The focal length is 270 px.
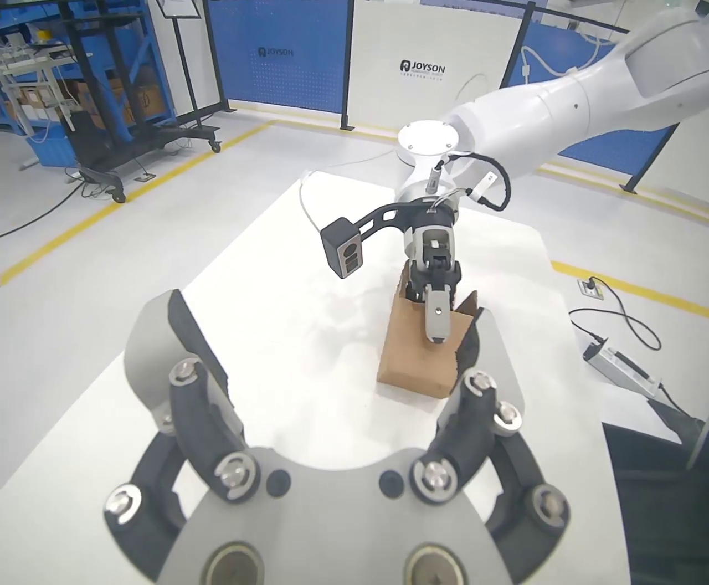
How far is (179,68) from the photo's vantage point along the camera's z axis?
7.938 feet

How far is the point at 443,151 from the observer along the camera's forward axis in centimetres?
30.6

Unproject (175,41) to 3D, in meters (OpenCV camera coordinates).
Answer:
(-1.534, -2.398, 2.272)

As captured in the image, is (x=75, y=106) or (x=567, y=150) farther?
(x=567, y=150)

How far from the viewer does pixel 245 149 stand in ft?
7.705

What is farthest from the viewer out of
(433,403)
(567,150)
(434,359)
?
(567,150)

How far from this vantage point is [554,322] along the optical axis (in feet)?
1.385

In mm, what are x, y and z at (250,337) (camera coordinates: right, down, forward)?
(-116, 53, 349)

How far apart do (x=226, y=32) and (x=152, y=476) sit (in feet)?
12.871

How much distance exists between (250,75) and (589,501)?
12.813 feet

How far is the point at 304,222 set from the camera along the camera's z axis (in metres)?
0.536

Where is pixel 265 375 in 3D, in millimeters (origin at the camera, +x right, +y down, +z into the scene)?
(-87, 93, 316)

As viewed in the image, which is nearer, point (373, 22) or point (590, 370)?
point (590, 370)

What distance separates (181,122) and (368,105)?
76.40 inches

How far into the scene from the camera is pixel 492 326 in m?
0.105

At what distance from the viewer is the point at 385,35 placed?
2227 mm

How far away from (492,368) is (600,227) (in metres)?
2.589

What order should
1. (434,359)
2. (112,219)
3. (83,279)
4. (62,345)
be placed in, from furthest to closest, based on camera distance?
(112,219) > (83,279) > (62,345) > (434,359)

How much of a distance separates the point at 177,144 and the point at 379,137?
1.986m

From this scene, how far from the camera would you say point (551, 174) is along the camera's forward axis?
242.2 centimetres

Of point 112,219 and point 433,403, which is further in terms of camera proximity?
point 112,219

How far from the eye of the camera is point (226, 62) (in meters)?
2.772

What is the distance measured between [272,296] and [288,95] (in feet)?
10.951
